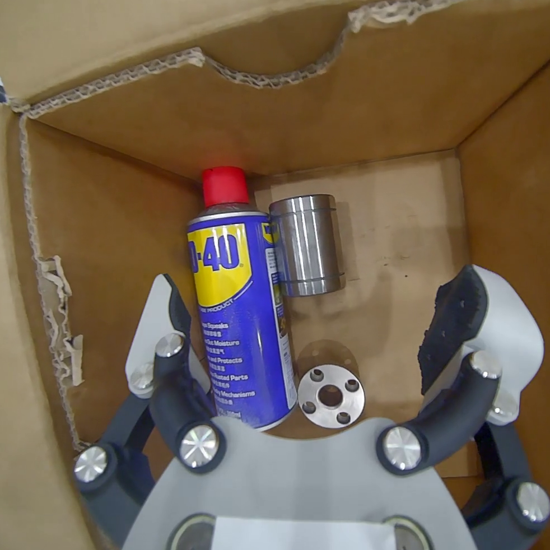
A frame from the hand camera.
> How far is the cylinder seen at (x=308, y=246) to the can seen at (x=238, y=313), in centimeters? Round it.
about 7 centimeters
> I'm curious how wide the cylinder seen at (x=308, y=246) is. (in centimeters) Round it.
about 5 centimeters
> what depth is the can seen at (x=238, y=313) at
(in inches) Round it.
about 7 inches
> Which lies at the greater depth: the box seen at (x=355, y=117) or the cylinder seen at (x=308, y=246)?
the cylinder
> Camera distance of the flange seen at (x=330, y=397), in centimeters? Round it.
about 23 centimeters
